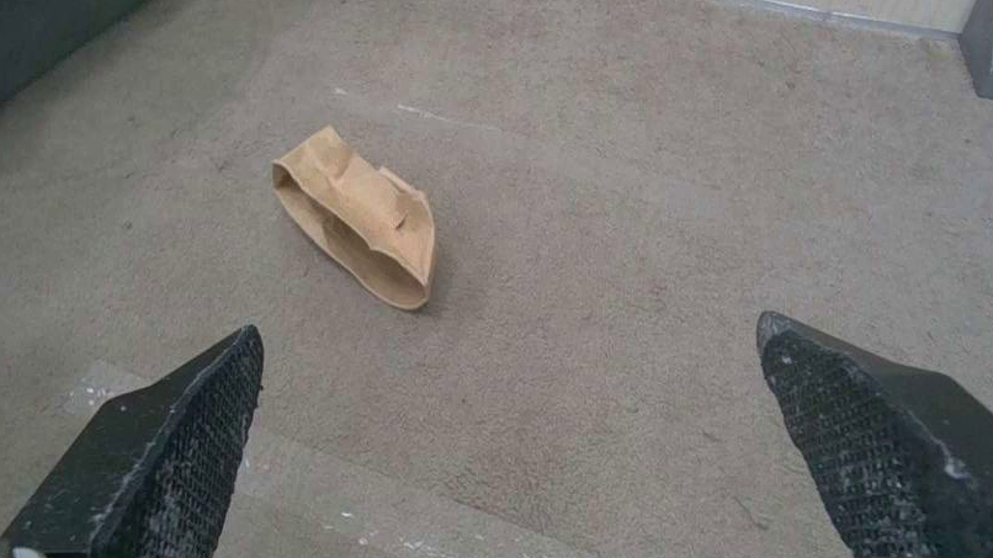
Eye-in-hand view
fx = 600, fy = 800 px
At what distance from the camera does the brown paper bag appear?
around 56.4 cm

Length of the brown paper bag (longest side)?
around 18.3 cm

